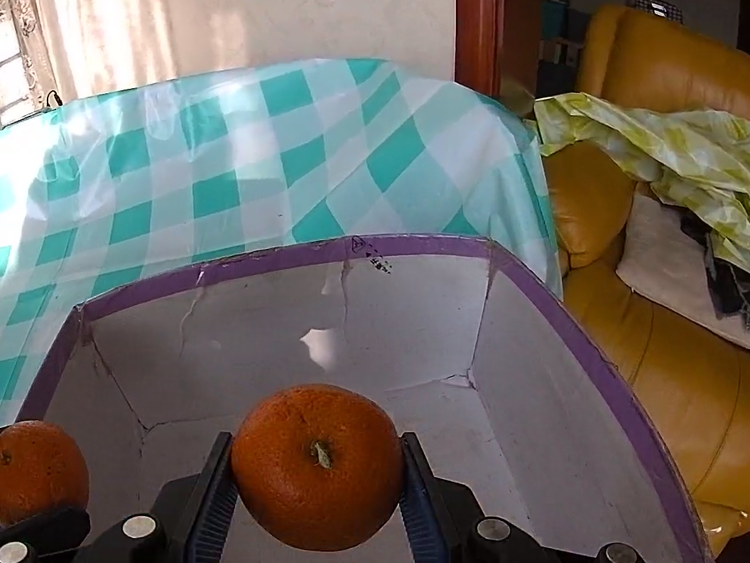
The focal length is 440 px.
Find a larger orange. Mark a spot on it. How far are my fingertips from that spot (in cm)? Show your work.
Where the fingertips would meet: at (321, 458), depth ≈ 12.9 cm
Larger orange: at (316, 454), depth ≈ 9.5 cm
Forward = object depth - fingertip depth = 9.5 - 12.9 = -3.4 cm
Right of the fingertips ≈ -0.1 cm
Down from the fingertips ≈ -1.1 cm
Distance = √(forward² + right² + down²) = √((-3.4)² + (-0.1)² + (-1.1)²) = 3.6 cm
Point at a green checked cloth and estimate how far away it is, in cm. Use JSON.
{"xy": [214, 139], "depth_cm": 50.4}
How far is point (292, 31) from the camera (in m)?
0.715
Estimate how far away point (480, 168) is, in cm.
26.5
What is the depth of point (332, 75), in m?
0.478
